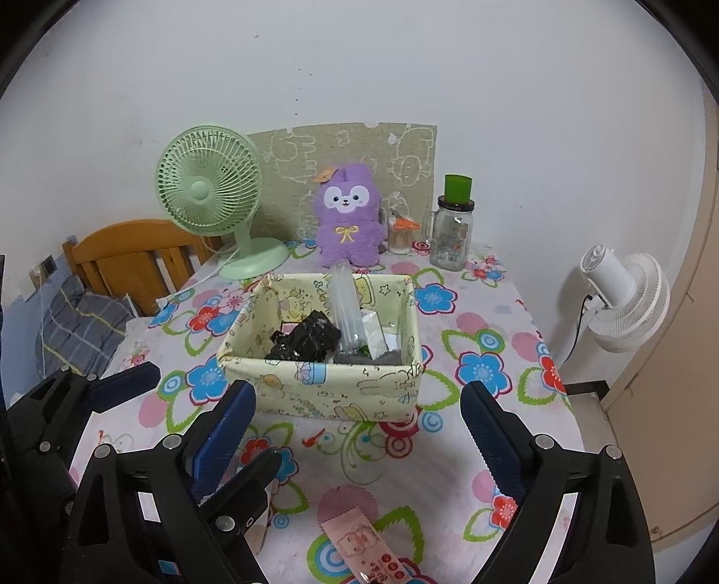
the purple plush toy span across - 121 mm.
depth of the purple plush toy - 519 mm.
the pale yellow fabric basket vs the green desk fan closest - The pale yellow fabric basket.
